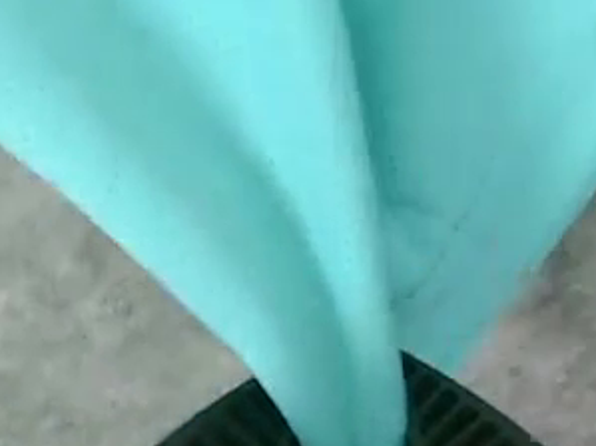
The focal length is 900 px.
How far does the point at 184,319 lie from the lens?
0.595 ft

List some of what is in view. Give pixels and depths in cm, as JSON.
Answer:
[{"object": "teal shirt", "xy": [423, 2], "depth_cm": 14.0}]

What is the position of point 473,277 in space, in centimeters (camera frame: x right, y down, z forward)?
(3.0, 0.9, 15.2)

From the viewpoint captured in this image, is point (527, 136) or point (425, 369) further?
point (527, 136)

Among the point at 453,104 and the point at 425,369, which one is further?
the point at 453,104

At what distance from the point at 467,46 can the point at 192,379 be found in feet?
0.294

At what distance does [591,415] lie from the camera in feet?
0.586

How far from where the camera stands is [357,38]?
0.143 meters

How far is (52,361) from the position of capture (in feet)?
0.624

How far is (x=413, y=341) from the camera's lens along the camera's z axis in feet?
0.504

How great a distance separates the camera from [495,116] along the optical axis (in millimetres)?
144

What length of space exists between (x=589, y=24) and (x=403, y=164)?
0.122 feet

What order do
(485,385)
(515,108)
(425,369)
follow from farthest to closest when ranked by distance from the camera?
(485,385), (515,108), (425,369)

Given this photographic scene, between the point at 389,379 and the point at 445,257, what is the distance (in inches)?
1.38

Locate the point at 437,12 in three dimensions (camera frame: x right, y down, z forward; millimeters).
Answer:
(22, -33, 141)

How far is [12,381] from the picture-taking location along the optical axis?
0.194 metres

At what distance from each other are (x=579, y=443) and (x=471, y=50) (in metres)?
0.090

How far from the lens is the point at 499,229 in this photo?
14.9 cm
